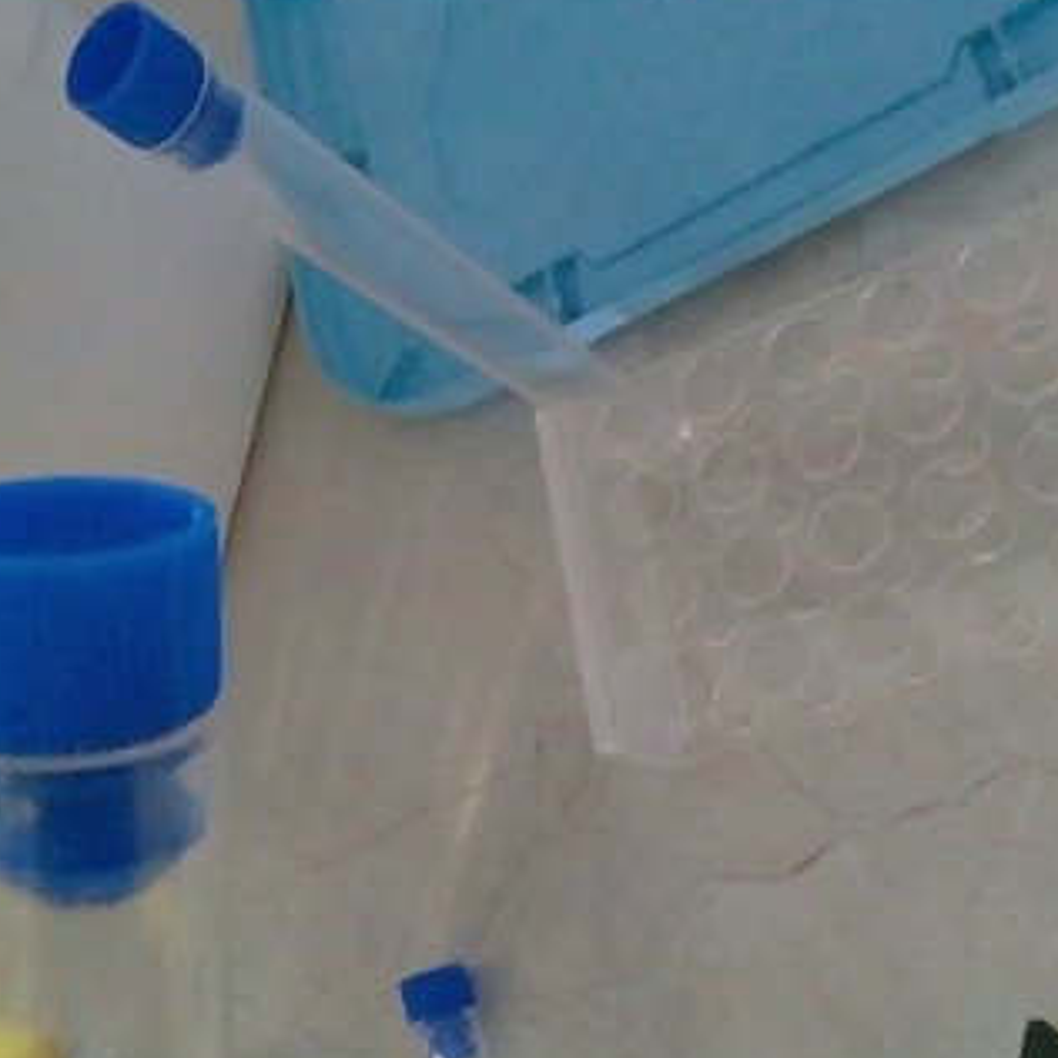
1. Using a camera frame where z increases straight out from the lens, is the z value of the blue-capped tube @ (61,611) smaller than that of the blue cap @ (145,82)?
Yes
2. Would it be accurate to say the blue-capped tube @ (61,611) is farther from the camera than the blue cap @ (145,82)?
No
